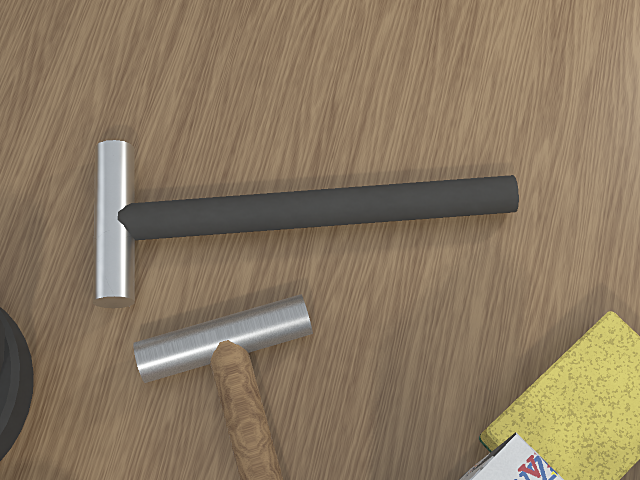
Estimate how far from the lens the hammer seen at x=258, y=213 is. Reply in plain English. Seen from the camera, the hammer seen at x=258, y=213 lies at a depth of 59.9 centimeters.
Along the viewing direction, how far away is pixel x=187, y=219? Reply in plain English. Pixel x=187, y=219 is at a depth of 59.8 centimeters.
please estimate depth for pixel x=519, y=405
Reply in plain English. Relative to the camera, pixel x=519, y=405 sits at a depth of 54.2 centimeters.
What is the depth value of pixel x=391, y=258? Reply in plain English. The distance from the camera to pixel x=391, y=258 is 61.2 centimeters.
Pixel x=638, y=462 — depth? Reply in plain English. The distance from the camera to pixel x=638, y=462 is 56.3 centimeters.
